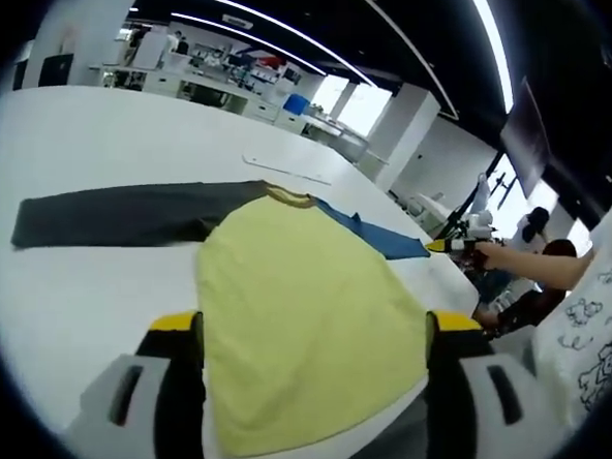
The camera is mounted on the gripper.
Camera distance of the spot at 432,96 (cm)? 354.2 centimeters
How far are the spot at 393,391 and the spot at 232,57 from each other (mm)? 6624 millimeters
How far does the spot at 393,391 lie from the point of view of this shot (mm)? 192 millimeters
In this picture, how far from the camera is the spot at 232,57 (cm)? 424.3 centimeters
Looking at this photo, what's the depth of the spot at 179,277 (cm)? 19.7 centimeters
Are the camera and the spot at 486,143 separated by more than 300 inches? No
